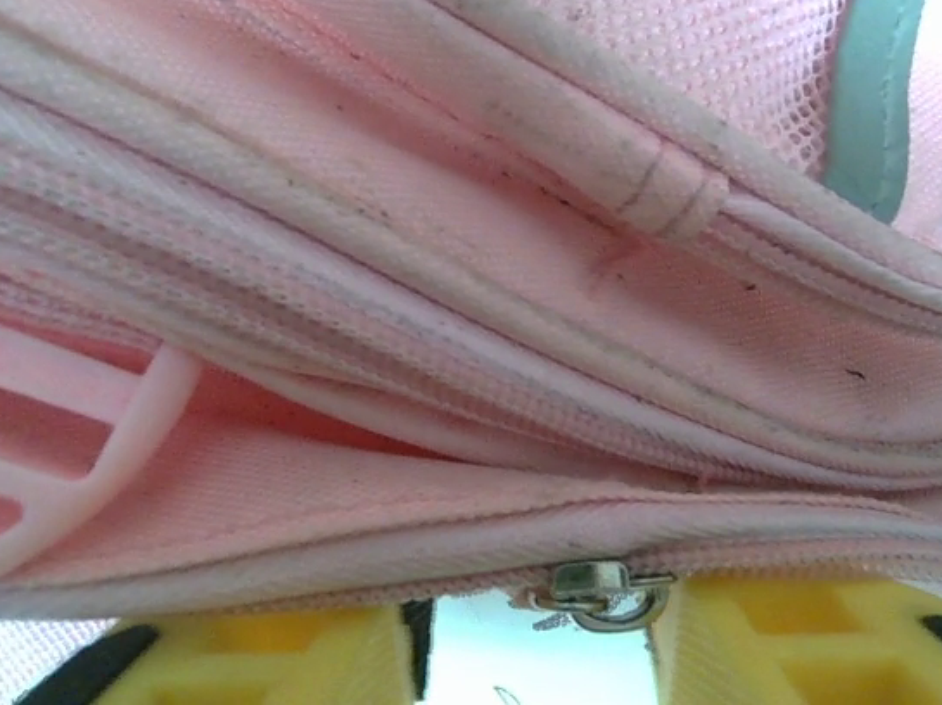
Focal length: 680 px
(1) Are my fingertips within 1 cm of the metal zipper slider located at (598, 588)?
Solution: no
